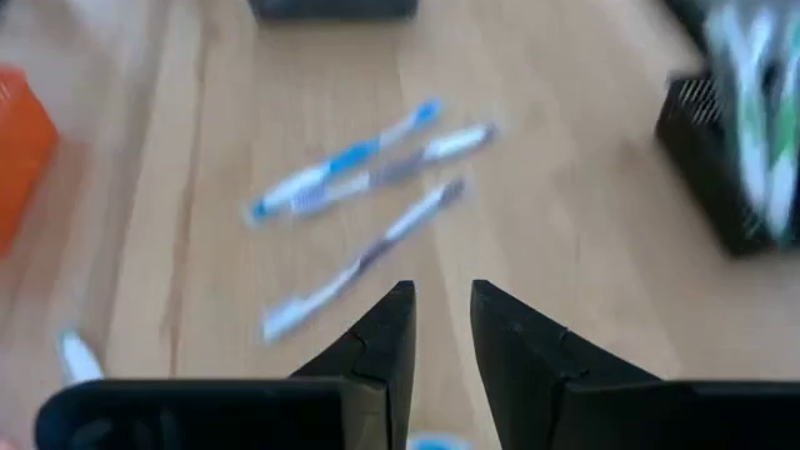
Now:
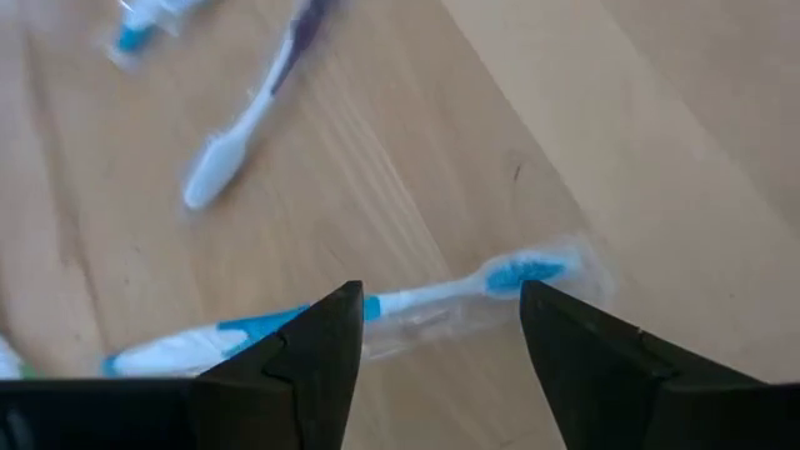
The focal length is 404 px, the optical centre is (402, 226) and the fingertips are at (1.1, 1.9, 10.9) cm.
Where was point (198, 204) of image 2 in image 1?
[269, 336]
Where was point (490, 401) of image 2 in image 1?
out of view
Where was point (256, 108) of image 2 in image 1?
[324, 295]
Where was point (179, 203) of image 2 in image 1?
[255, 329]
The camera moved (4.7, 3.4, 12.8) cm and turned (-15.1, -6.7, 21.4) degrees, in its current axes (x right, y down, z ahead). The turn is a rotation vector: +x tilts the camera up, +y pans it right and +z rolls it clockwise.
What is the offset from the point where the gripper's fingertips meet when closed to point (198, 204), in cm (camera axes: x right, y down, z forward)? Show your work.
In image 1: (269, 336)
Lens distortion: small
With the camera's turn undone = (269, 336) rotated by (15.1, 6.7, -21.4) degrees = (350, 257)
Disparity in x = 350 - 198 = 152 px
Pixels from centre = 350 - 402 = -52 px
Depth = (focal length * move right - pixels from centre * move ahead) / disparity = (404 * 4.7 - (-52) * 12.8) / 152 = (1898.8 - (-665.6)) / 152 = 2564.4 / 152 = 16.9 cm
Right of the camera = (x - centre x) * depth / focal length = (198 - 402) * 16.9 / 404 = -8.5 cm
Down from the camera = (y - centre y) * depth / focal length = (204 - 226) * 16.9 / 404 = -0.9 cm
Offset = (right, down, depth) - fingertips = (-8.5, -0.9, 16.9) - (1.1, 1.9, 10.9) = (-9.6, -2.8, 6.0) cm
Would closing now pinch that exact spot? no
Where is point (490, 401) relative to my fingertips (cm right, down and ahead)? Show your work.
In image 1: out of view, so can't triangulate
Depth by eye ≈ 12.7 cm
Right of the camera = (x - centre x) * depth / focal length = (490 - 402) * 12.7 / 404 = 2.8 cm
Down from the camera = (y - centre y) * depth / focal length = (401 - 226) * 12.7 / 404 = 5.5 cm
Offset = (right, down, depth) - fingertips = (2.8, 5.5, 12.7) - (1.1, 1.9, 10.9) = (1.7, 3.6, 1.8) cm
Would closing now pinch that exact spot? no
